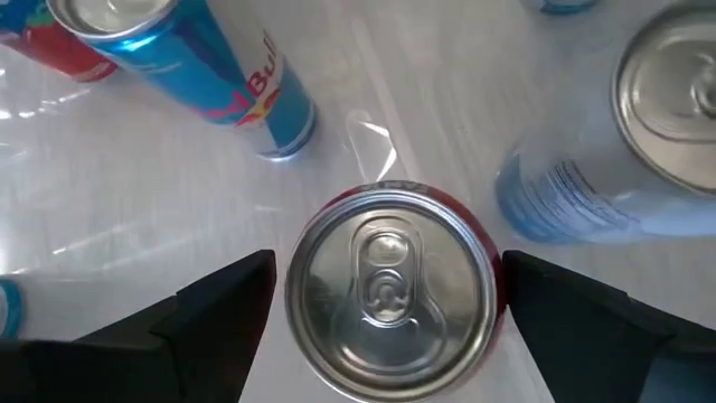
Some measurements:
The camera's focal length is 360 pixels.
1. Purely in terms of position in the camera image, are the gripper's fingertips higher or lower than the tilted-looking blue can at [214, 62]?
In the camera image, the gripper's fingertips appear lower than the tilted-looking blue can at [214, 62].
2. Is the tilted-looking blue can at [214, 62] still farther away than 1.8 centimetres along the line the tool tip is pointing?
yes
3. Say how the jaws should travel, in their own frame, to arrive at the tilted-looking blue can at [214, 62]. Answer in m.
The hand-frame displacement from the fingertips to the tilted-looking blue can at [214, 62] is 0.063 metres left, 0.059 metres up and 0.042 metres forward.
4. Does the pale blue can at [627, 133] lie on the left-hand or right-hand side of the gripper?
Going by the photo, right.
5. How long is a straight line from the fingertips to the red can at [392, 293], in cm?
1.8 centimetres.
